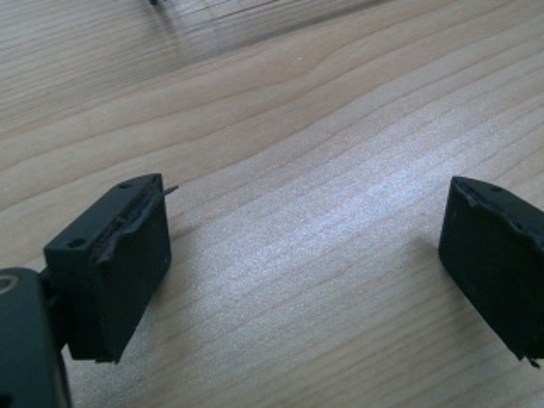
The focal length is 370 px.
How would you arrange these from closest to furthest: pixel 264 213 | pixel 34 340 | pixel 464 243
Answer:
pixel 34 340, pixel 464 243, pixel 264 213

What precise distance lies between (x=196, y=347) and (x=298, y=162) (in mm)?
63

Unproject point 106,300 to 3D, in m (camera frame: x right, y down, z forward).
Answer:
(-0.028, 0.016, 0.064)

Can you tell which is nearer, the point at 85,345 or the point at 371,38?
the point at 85,345

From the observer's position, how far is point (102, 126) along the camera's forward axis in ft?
0.414

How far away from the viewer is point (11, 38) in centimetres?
14.4

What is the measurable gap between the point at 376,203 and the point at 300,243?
0.028 meters

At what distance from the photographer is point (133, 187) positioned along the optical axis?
8.3cm

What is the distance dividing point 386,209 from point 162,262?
0.223 ft

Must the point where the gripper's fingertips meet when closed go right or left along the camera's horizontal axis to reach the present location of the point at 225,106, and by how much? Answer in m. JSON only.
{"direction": "left", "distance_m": 0.024}

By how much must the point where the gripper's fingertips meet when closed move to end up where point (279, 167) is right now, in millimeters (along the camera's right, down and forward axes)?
(-5, -7, 12)

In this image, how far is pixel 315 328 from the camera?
0.100 metres

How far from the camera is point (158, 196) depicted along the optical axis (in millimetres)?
85

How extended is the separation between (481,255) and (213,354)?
7.1 cm

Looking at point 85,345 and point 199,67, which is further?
point 199,67

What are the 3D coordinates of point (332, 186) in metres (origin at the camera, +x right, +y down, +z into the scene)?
(0.019, -0.006, 0.117)

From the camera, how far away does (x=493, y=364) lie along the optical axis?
9.6cm

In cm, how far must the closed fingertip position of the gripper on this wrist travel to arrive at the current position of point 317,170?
1.5

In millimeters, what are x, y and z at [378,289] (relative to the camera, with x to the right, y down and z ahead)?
(30, 24, 104)

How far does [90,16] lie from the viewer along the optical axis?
0.148 metres

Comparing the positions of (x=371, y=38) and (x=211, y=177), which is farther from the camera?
(x=371, y=38)

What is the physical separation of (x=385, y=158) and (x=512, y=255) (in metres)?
0.056

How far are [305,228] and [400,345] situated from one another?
0.042 meters

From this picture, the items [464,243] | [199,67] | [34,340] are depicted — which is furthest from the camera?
[199,67]

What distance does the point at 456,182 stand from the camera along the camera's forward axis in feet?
0.298

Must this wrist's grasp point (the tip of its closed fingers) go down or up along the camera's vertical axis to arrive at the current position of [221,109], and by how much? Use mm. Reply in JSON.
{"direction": "up", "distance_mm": 28}

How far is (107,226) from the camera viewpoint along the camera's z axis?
0.068 metres
